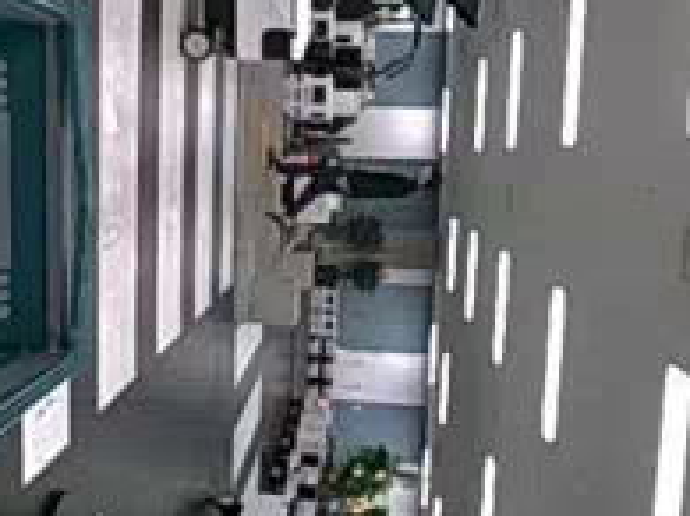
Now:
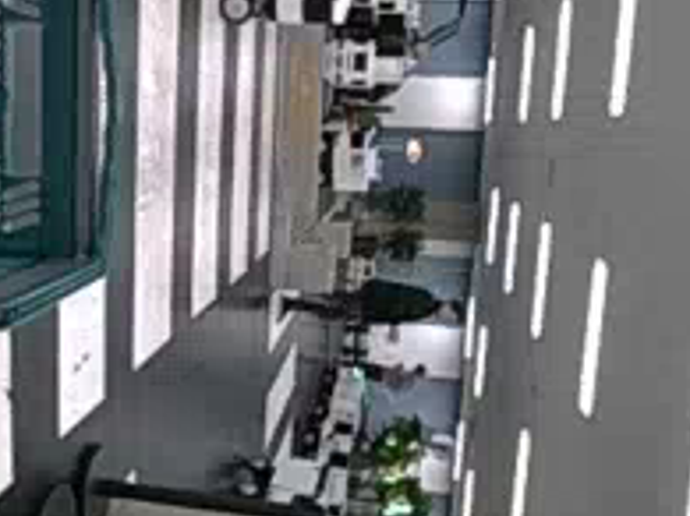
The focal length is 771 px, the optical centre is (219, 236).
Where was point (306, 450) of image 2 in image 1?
[273, 484]
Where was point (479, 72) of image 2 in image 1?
[435, 102]
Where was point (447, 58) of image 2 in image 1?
[404, 88]
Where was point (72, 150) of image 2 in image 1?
[42, 242]
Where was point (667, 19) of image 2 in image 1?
[613, 54]
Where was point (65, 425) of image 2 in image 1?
[29, 474]
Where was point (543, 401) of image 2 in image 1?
[506, 427]
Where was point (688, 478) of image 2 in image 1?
[650, 504]
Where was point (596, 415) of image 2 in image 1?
[558, 441]
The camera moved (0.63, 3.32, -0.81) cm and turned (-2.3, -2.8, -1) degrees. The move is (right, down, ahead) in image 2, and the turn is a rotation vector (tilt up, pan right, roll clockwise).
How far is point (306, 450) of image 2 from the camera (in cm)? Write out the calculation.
Match in image 1: (273, 484)
Lens distortion: small
Corrected for the turn = (273, 484) rotated by (2.3, 2.8, 1) degrees = (306, 453)
Shift in y = 453 - 450 = 3 px, too small to triangulate
Estimated depth ≈ 948.7 cm
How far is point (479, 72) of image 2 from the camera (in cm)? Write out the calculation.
Match in image 1: (435, 102)
Lens distortion: small
Corrected for the turn = (435, 102) rotated by (2.3, 2.8, 1) degrees = (481, 72)
Shift in x = 481 - 479 = 2 px, too small to triangulate
Estimated depth ≈ 1292.2 cm
